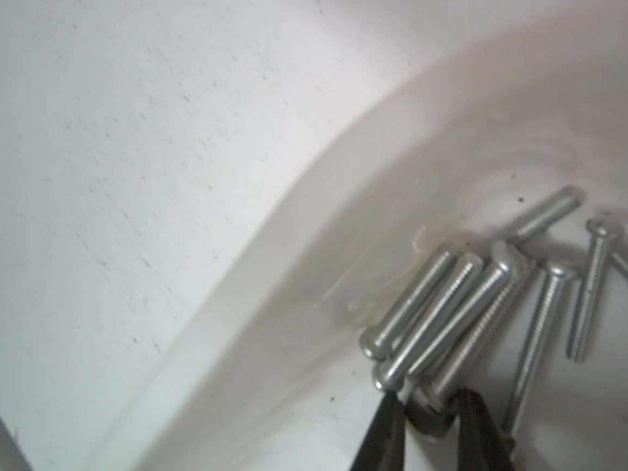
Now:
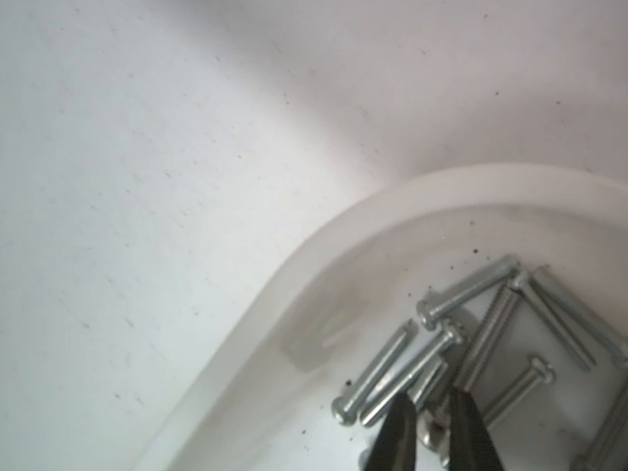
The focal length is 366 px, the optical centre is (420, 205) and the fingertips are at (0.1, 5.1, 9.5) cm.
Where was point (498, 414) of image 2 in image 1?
[567, 400]
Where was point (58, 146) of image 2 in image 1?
[70, 65]
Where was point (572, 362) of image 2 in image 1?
out of view
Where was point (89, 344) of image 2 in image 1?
[106, 283]
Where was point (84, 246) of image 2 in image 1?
[100, 176]
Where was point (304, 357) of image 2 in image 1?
[339, 310]
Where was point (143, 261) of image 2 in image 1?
[159, 196]
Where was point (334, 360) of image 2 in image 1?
[374, 316]
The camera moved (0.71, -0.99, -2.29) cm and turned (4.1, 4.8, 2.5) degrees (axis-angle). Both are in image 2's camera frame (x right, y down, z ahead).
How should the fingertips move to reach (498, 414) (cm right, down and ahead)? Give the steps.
Same point in image 1: (567, 400)
Lens distortion: small
Without the rotation = (567, 400) rotated by (-4.1, -4.8, -2.5) degrees = (547, 422)
Parallax in x = 547 − 498 = 49 px
Pixels from centre = 547 − 420 = 127 px
Depth = (focal length × move right − pixels from centre × move ahead) / parallax = (366 × 0.71 − 127 × (-2.29)) / 49 = (259.86 − (-290.83)) / 49 = 550.69 / 49 = 11.2 cm
Right of the camera ≈ 2.4 cm
Down from the camera ≈ 5.9 cm
From the fingertips = (right, down, depth) − fingertips = (2.4, 5.9, 11.2) − (0.1, 5.1, 9.5) = (2.3, 0.8, 1.7) cm
Between the fingers? maybe
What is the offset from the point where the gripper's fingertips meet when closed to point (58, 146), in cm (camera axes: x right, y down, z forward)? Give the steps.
Same point in image 1: (70, 65)
Lens distortion: small
Without the rotation = (70, 65) rotated by (-4.1, -4.8, -2.5) degrees = (10, 100)
Parallax in x = 10 − 58 = -48 px
Pixels from centre = 10 − 420 = -410 px
Depth = (focal length × move right − pixels from centre × move ahead) / parallax = (366 × 0.71 − (-410) × (-2.29)) / (-48) = (259.86 − 938.9) / (-48) = -679.04 / (-48) = 14.1 cm
Right of the camera ≈ -14.0 cm
Down from the camera ≈ -2.1 cm
From the fingertips = (right, down, depth) − fingertips = (-14.0, -2.1, 14.1) − (0.1, 5.1, 9.5) = (-14.1, -7.2, 4.6) cm
Between the fingers? no
